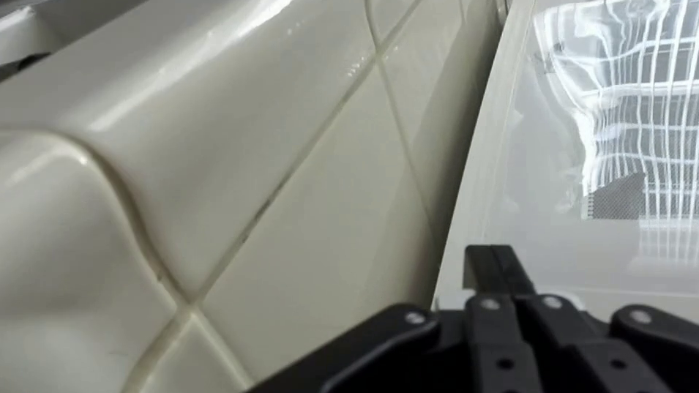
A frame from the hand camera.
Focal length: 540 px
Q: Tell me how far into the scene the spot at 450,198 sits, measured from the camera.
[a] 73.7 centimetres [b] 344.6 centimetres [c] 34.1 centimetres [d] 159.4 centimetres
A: c
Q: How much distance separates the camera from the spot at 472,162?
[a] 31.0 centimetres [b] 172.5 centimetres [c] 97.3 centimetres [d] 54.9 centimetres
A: a
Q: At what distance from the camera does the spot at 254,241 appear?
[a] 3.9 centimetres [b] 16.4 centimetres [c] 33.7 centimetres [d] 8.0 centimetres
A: b
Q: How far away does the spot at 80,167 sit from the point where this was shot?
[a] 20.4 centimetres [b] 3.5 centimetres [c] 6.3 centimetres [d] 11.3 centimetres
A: d
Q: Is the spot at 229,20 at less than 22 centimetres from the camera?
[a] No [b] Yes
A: b
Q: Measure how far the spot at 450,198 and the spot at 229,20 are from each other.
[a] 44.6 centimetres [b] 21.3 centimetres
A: b
